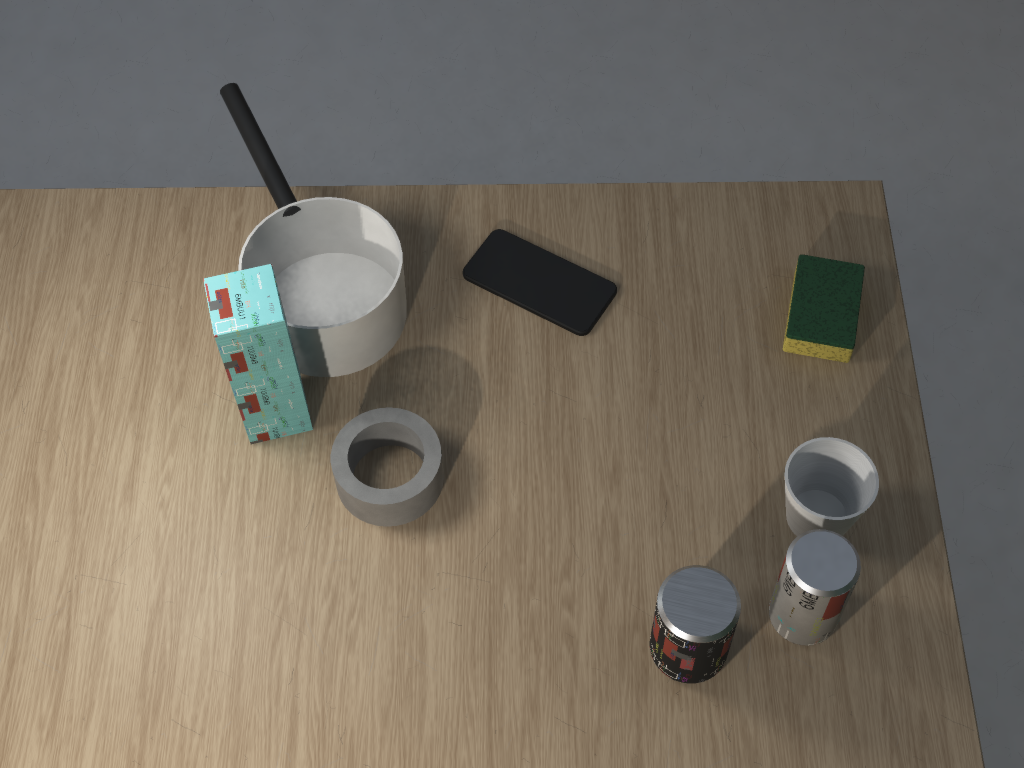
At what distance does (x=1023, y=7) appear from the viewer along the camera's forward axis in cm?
272.7

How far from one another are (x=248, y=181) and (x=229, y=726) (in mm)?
1375

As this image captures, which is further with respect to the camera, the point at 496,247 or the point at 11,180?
the point at 11,180

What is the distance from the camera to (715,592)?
4.234ft

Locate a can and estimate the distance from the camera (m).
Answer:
(814, 586), 1.279 m

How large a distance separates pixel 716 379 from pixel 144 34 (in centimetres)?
162.5

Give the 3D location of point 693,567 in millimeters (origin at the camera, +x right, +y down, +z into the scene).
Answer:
(163, 164, 1304)

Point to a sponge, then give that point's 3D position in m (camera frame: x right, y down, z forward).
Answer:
(824, 308), at (0.331, -0.080, 1.544)

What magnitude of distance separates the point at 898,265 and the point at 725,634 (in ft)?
4.26

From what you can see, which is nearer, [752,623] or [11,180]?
[752,623]

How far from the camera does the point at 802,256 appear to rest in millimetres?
1580

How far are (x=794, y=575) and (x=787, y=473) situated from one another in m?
0.13

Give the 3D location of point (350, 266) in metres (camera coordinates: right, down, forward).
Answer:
(-0.179, -0.131, 1.617)

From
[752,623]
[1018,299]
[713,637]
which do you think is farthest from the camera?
[1018,299]

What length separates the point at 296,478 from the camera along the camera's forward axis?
1482mm

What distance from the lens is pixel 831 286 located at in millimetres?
1558

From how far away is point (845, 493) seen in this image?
144.2 cm

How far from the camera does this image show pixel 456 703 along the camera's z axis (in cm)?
135.4

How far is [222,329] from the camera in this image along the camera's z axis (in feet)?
4.38
